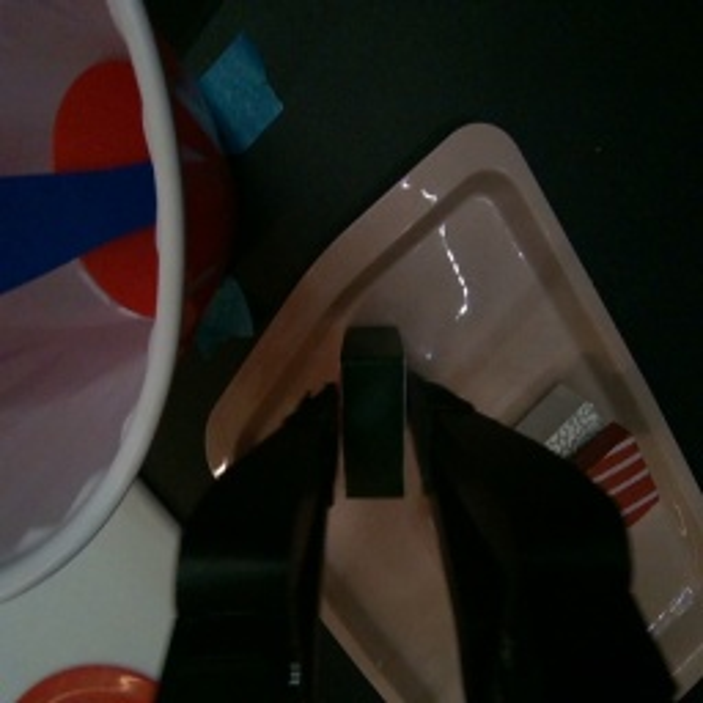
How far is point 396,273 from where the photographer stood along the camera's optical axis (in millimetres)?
166

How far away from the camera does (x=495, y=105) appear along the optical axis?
155 mm

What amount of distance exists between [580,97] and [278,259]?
0.391 feet

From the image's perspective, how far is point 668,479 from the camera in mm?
180

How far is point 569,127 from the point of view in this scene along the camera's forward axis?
156 mm

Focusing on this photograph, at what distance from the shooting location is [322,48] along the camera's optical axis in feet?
0.50

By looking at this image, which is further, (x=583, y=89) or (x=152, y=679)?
(x=152, y=679)

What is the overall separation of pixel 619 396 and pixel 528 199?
0.241ft

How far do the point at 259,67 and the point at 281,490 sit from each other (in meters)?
0.12

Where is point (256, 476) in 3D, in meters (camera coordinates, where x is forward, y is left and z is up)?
(0.088, 0.019, -0.019)

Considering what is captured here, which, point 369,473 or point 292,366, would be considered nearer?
point 369,473

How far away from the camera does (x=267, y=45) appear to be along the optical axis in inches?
5.96

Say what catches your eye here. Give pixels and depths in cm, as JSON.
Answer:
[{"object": "plate", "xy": [465, 275], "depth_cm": 16.6}]

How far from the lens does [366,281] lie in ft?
0.54

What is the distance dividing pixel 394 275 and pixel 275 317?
47mm

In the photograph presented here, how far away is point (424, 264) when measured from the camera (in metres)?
0.17

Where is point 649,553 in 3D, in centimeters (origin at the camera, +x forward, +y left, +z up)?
(19.5, -13.6, -6.9)
